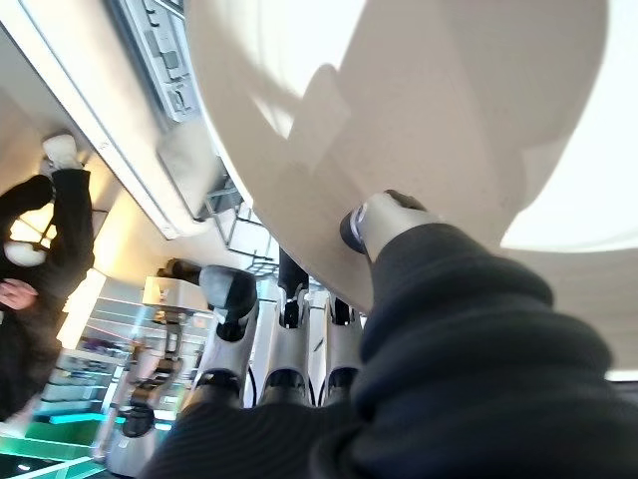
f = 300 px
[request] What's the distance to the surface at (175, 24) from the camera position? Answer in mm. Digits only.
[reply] 267
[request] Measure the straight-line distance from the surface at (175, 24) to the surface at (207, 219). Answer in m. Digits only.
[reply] 0.251
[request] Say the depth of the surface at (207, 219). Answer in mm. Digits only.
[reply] 461
